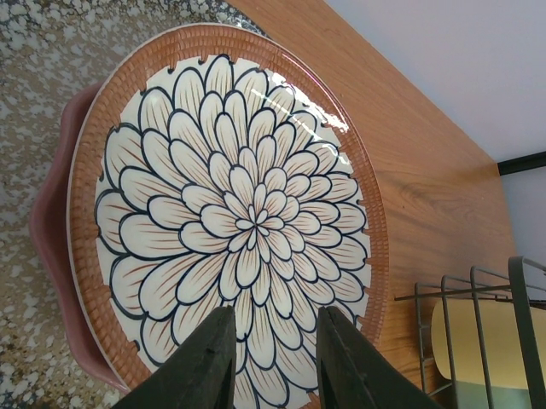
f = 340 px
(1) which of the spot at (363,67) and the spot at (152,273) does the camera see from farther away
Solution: the spot at (363,67)
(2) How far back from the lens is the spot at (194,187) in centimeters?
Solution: 17.2 centimeters
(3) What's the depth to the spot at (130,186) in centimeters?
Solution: 14.4 centimeters
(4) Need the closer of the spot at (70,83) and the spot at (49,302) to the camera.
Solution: the spot at (49,302)
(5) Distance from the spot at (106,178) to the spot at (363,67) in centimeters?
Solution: 36.3 centimeters
